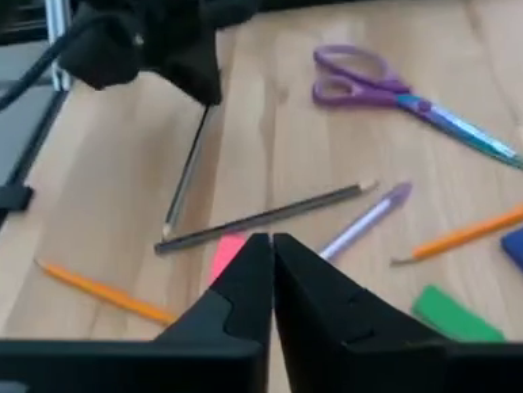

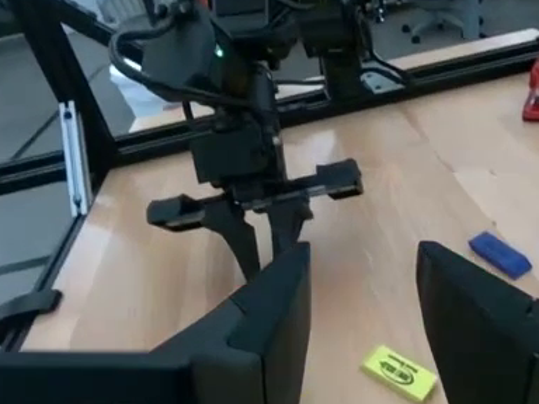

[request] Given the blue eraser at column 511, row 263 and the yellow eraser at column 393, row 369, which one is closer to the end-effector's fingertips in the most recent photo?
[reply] the yellow eraser
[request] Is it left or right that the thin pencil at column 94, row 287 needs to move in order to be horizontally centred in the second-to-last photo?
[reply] right
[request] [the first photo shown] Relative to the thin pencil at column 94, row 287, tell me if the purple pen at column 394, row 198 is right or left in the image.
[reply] right
